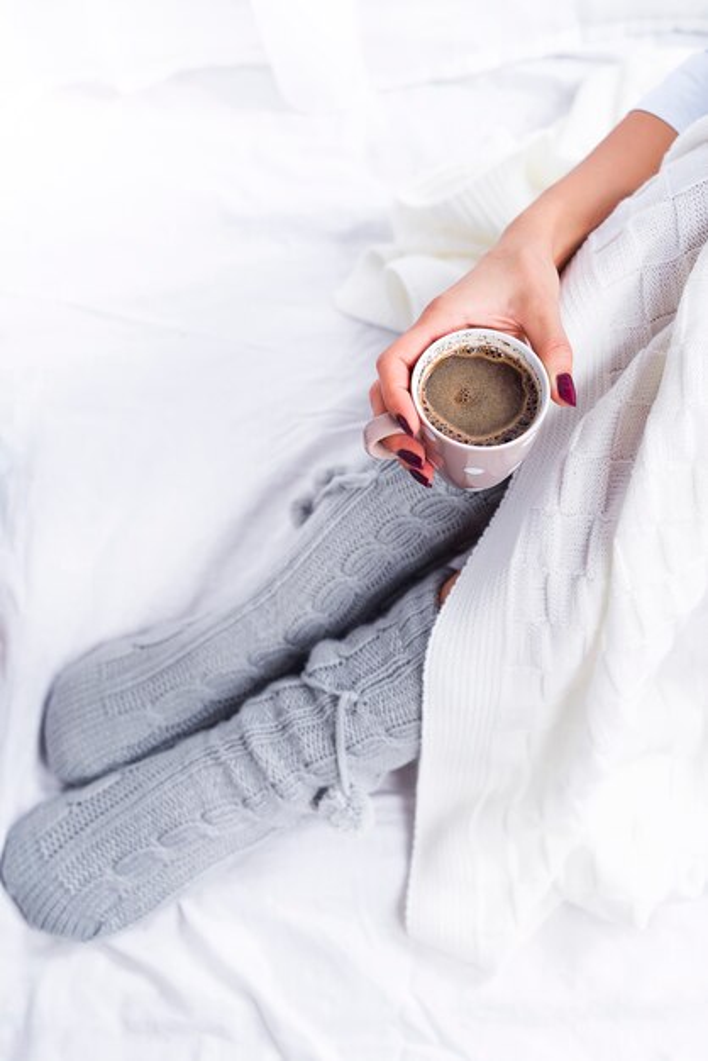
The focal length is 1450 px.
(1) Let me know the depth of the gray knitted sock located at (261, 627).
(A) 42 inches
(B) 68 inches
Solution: (A) 42 inches
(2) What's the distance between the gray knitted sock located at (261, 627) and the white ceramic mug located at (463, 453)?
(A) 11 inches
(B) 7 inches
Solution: (A) 11 inches
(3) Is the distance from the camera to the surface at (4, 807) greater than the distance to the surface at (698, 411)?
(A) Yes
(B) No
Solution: (A) Yes
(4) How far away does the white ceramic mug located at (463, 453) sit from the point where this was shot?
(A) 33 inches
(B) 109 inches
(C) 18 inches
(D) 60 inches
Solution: (A) 33 inches
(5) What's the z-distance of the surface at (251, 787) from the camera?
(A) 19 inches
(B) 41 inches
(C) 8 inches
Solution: (B) 41 inches
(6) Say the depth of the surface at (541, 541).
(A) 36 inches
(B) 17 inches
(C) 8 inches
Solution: (A) 36 inches
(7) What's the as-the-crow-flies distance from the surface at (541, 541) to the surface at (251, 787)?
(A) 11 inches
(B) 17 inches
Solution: (A) 11 inches
